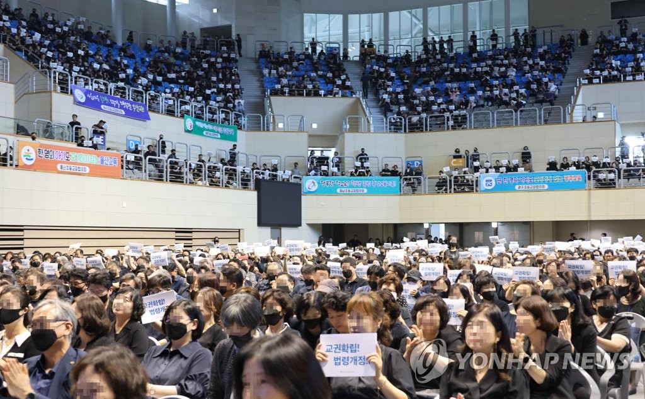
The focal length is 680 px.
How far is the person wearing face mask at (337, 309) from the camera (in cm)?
551.6
